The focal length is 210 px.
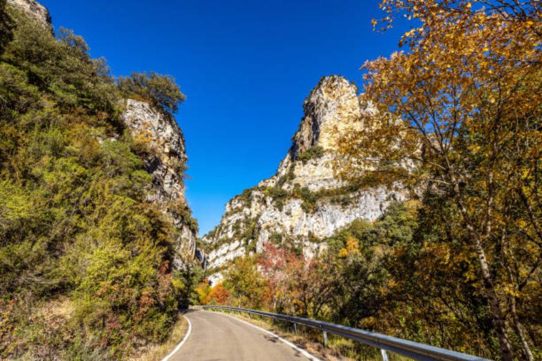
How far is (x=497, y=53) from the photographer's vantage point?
3520mm

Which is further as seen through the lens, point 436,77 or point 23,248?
point 23,248

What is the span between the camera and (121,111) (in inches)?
917

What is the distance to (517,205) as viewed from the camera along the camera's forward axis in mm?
5504

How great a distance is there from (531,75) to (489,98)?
622mm

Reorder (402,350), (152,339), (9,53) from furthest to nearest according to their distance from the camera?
1. (9,53)
2. (152,339)
3. (402,350)

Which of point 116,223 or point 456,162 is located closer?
point 456,162

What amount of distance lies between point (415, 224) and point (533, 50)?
6241 millimetres

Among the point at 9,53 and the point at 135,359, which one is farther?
the point at 9,53

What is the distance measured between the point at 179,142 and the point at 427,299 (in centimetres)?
3523

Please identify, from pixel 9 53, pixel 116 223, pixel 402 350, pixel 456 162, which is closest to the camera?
pixel 402 350

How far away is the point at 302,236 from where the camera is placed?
78.8 meters

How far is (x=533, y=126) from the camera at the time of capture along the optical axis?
5453 millimetres

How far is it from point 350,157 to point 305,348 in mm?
5895

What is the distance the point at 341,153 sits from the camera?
237 inches

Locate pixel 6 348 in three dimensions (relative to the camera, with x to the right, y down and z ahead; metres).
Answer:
(-5.26, 3.33, 4.18)

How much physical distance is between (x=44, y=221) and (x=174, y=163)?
23.5m

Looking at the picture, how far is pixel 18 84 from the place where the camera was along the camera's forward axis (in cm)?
1090

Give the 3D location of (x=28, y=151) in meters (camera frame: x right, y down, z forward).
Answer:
(-10.33, -1.22, 8.96)

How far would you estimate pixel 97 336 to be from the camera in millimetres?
5559

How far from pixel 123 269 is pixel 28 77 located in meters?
15.1

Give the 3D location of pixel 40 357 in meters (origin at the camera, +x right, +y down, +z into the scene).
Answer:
(-4.71, 3.63, 4.30)

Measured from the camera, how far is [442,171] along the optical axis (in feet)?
20.5
